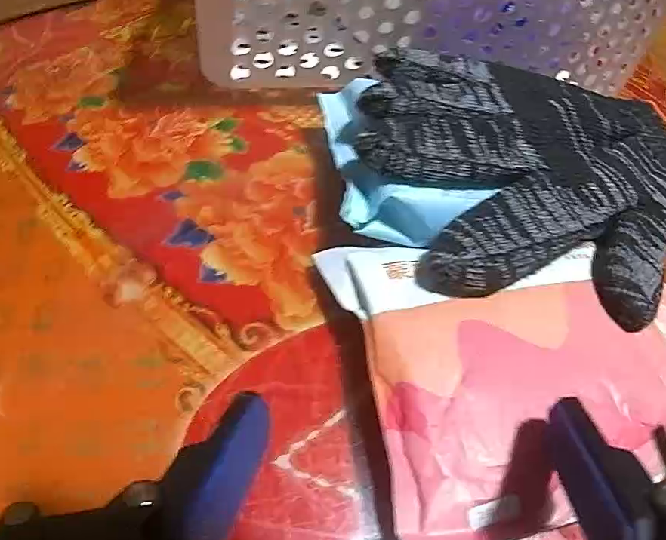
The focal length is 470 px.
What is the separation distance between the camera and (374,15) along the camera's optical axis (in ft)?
0.64

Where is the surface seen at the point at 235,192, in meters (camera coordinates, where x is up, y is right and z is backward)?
(0.033, -0.042, -0.193)

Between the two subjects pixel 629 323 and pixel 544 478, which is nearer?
pixel 544 478

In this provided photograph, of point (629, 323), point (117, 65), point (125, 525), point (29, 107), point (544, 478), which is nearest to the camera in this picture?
point (125, 525)

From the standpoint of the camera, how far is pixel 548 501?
0.344 feet

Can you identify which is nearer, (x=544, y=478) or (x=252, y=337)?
(x=544, y=478)

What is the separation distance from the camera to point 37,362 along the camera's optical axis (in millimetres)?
134

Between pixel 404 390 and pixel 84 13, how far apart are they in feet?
1.32

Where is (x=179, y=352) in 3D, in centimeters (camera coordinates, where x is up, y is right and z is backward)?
(-2.6, -5.1, -14.5)

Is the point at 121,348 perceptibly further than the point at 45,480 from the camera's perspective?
Yes

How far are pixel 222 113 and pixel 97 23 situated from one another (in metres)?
0.20

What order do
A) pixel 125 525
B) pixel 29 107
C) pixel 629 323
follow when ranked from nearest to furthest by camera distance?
pixel 125 525 → pixel 629 323 → pixel 29 107

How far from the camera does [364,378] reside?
0.15m

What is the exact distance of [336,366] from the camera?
147 millimetres

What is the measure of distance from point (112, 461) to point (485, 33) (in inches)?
9.65

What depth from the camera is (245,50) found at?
208 mm

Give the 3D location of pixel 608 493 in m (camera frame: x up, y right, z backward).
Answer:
(-0.043, 0.050, -0.069)

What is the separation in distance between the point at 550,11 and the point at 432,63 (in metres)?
0.08

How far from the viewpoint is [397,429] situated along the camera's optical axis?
0.12 metres

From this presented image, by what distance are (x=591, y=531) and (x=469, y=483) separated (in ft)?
0.12

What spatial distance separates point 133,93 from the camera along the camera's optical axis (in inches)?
9.33

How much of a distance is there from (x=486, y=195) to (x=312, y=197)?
0.07m

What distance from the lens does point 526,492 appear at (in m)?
0.10
